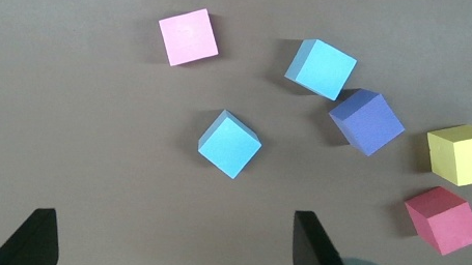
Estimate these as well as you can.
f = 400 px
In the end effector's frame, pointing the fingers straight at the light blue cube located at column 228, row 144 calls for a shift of 47 mm right and 51 mm down.
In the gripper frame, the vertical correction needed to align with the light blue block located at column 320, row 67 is 50 mm up.
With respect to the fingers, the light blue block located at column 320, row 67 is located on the right.
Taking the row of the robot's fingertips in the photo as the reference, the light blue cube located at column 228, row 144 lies above it.
